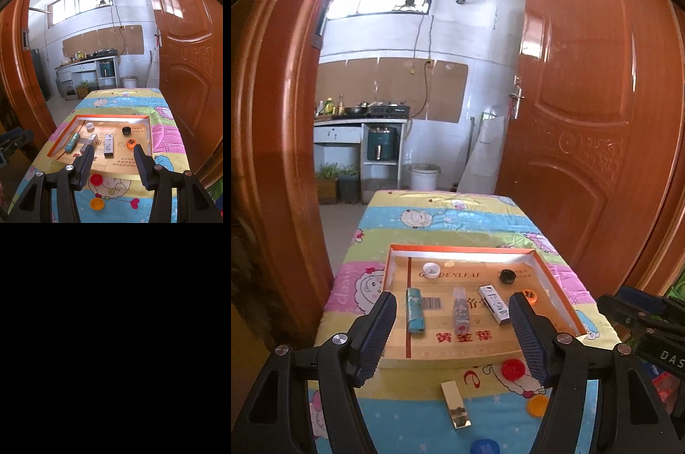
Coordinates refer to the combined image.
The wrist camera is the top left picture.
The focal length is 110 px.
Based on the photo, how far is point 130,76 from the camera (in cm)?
195.3

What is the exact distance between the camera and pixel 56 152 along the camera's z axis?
0.976ft

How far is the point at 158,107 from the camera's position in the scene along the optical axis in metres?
0.460

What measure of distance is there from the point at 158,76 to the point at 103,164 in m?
1.464

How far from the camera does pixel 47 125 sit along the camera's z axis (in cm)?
38.8

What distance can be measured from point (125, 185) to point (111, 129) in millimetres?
204

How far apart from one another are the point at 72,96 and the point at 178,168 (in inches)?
86.35

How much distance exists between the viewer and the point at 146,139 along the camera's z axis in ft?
1.014

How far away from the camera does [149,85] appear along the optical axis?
154.1 cm

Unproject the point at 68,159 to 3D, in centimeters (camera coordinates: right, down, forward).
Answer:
(-12.9, 13.7, 26.8)

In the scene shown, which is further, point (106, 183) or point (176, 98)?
point (176, 98)

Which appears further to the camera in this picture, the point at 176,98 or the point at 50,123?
the point at 176,98

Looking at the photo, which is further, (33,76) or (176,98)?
(176,98)

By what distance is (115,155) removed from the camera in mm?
271

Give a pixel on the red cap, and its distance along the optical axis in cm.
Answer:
(96, 179), 21.2 cm

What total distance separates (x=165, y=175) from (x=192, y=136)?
0.721 metres

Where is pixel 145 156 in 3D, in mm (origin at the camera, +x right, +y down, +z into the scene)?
(32, 42, 89)

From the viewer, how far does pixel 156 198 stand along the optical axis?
0.042m
